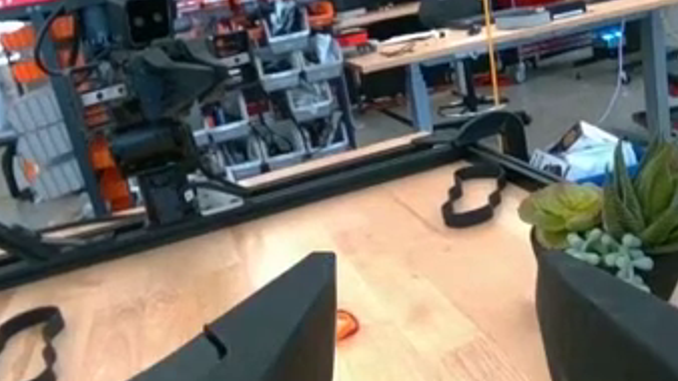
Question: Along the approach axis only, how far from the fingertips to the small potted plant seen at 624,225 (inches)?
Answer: Close to 9.9 in.

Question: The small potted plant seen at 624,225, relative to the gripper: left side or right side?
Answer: Easy: right.

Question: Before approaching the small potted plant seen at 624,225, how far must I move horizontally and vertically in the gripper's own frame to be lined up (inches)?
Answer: The gripper should go 5.5 in right and 4.4 in down.

